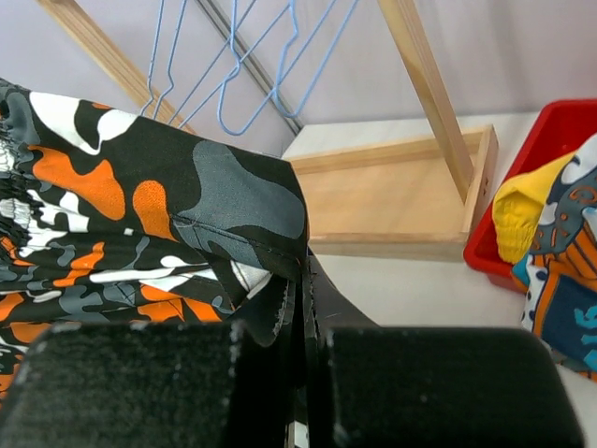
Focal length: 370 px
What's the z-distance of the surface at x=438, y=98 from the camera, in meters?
0.461 m
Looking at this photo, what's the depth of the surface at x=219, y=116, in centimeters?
92.8 cm
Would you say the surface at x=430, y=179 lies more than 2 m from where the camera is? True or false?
False
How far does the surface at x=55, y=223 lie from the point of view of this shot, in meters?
0.172 m
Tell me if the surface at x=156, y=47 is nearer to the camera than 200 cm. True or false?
True
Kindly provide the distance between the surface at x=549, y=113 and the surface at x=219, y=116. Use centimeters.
69.8 cm
